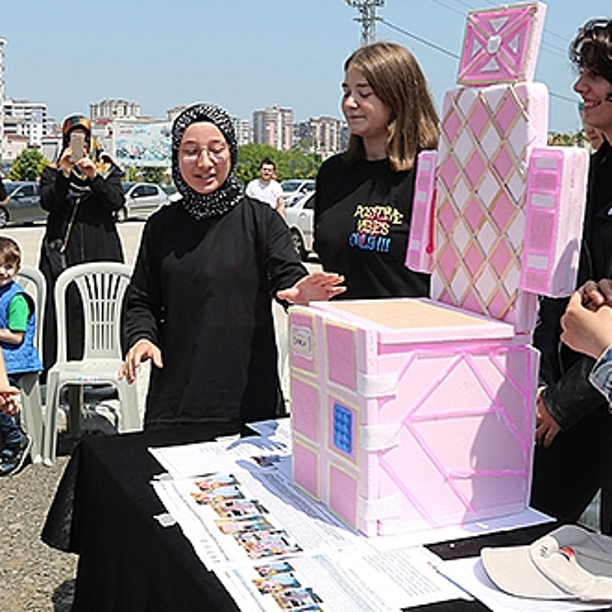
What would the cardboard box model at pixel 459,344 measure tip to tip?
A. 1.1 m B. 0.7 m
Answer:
A.
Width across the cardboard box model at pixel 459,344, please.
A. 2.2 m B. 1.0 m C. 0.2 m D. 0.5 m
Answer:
D.
